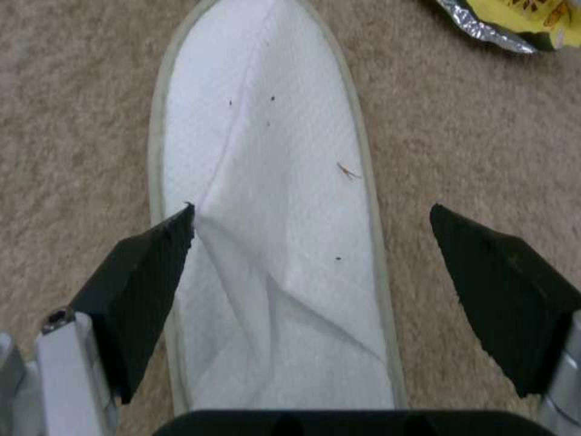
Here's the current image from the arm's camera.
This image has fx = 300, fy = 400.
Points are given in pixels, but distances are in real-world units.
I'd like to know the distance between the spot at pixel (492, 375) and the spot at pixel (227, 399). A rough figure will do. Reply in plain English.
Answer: About 0.12 m apart.
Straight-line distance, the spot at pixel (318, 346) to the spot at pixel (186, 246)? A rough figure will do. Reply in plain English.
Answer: About 0.06 m.
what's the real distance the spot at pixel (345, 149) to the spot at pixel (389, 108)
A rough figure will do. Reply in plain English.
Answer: I get 0.06 m.
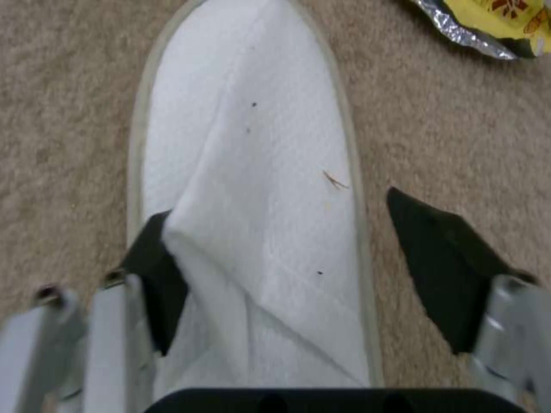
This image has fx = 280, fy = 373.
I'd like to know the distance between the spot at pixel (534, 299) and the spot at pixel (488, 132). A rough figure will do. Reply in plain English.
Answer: About 0.13 m apart.
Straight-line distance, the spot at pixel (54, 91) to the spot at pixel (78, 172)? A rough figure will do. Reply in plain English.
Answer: About 0.04 m.
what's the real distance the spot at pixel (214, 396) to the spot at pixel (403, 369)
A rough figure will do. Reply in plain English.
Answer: I get 0.10 m.
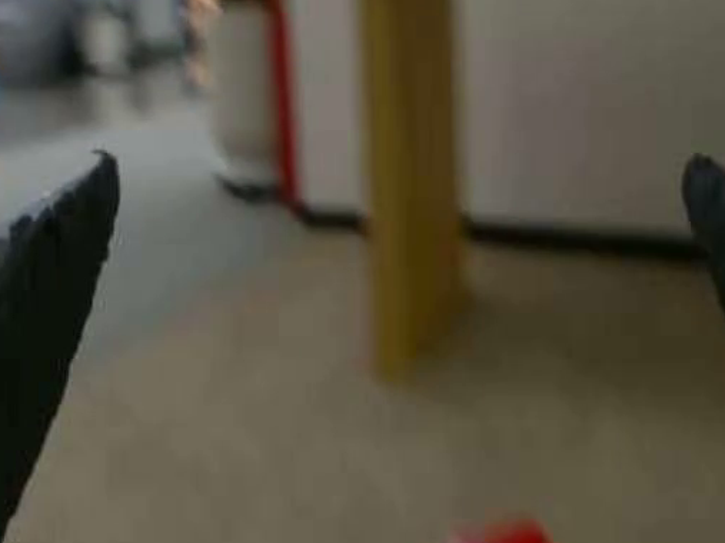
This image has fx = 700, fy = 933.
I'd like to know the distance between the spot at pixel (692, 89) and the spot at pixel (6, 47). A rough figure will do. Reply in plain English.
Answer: About 5.98 m apart.
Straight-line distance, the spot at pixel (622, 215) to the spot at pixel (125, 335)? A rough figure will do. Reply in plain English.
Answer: About 1.12 m.
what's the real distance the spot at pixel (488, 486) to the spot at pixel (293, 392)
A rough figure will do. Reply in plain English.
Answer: I get 0.39 m.
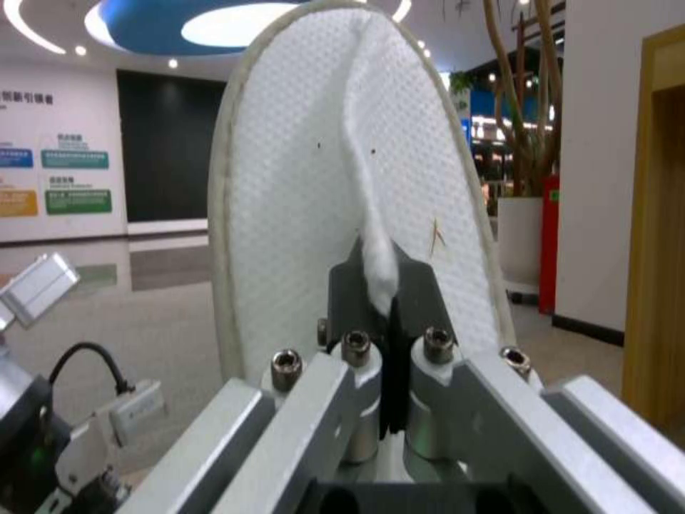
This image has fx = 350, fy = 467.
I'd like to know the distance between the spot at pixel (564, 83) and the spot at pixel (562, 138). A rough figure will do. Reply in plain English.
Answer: About 0.19 m apart.
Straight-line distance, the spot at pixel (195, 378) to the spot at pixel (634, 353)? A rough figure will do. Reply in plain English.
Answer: About 1.48 m.
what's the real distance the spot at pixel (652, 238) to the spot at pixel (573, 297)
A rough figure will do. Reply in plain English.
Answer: I get 0.80 m.
